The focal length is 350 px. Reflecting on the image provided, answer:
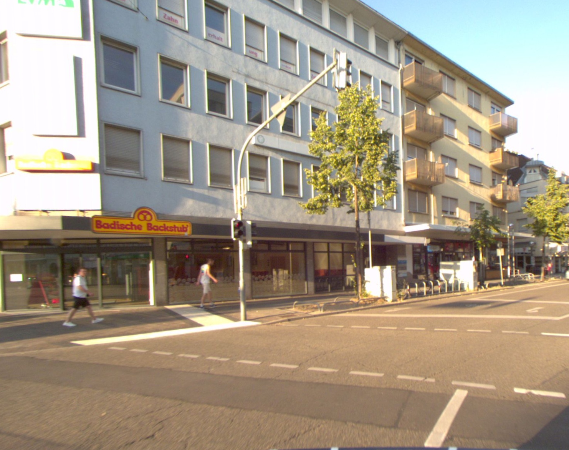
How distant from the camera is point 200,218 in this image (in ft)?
49.6

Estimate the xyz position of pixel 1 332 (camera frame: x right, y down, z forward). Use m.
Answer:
(-8.01, 3.16, 11.05)

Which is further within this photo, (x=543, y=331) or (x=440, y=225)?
(x=440, y=225)

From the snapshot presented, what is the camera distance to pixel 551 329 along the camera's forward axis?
291 inches

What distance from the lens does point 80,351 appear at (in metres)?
8.32

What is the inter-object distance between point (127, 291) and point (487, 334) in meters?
18.7

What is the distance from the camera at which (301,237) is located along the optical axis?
51.2 ft

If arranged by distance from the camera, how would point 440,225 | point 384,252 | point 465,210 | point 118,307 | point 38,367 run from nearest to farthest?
point 38,367 → point 118,307 → point 384,252 → point 440,225 → point 465,210

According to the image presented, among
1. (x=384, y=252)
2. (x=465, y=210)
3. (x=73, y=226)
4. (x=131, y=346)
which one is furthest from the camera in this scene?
(x=465, y=210)

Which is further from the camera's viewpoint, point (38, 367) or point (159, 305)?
point (159, 305)

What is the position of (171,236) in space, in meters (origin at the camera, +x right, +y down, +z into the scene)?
(-3.75, 0.46, 12.75)

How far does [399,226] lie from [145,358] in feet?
58.6

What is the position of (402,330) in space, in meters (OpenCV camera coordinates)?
(3.12, 2.76, 8.58)

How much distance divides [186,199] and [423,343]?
36.2 ft

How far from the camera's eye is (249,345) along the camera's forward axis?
7.73 m

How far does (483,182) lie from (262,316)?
24.8 m

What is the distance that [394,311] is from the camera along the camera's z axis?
1258 cm

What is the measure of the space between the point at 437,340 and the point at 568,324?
3.93m

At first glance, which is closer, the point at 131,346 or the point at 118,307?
the point at 131,346

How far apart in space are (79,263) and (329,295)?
15835 mm

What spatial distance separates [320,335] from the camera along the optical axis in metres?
8.37

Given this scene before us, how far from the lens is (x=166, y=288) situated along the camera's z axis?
14100 millimetres

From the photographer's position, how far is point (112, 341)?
30.3 ft
